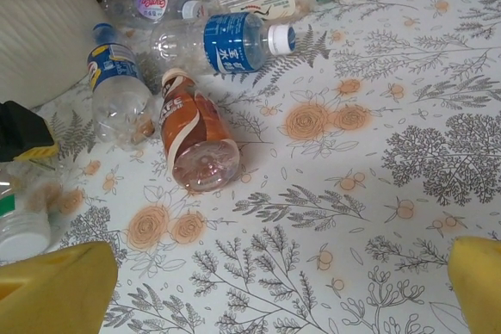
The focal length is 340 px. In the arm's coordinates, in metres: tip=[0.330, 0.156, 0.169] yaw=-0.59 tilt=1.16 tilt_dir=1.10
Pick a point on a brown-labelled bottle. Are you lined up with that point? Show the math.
Brown-labelled bottle: at (193, 135)
Where the gripper would land if it went straight down: below the image
Offset right in the image ≈ -0.092 m
Offset up in the image ≈ 0.132 m
Image right, in the arm's axes = (cos(yaw), sin(yaw)) = (cos(-0.59), sin(-0.59)) = (0.831, -0.556)
Image up, in the arm's axes = (-sin(yaw), cos(yaw)) = (0.556, 0.831)
Move = offset right * image right + offset up * image up = -0.092 * (0.831, -0.556) + 0.132 * (0.556, 0.831) = (-0.003, 0.161) m
New position = tip + move = (0.330, 0.156) + (-0.003, 0.161) = (0.327, 0.317) m
Length of the move = sqrt((-0.003)^2 + 0.161^2) = 0.161 m
Lined up (within 0.02 m)? 0.161 >= 0.02, so no
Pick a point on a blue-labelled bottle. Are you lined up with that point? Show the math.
Blue-labelled bottle: at (229, 41)
Where the gripper would land if it went straight down: below the image
Offset right in the image ≈ -0.075 m
Offset up in the image ≈ 0.254 m
Image right, in the arm's axes = (cos(yaw), sin(yaw)) = (cos(-0.59), sin(-0.59)) = (0.831, -0.556)
Image up, in the arm's axes = (-sin(yaw), cos(yaw)) = (0.556, 0.831)
Move = offset right * image right + offset up * image up = -0.075 * (0.831, -0.556) + 0.254 * (0.556, 0.831) = (0.079, 0.253) m
New position = tip + move = (0.330, 0.156) + (0.079, 0.253) = (0.409, 0.409) m
Length of the move = sqrt(0.079^2 + 0.253^2) = 0.265 m
Lined up (within 0.02 m)? 0.265 >= 0.02, so no
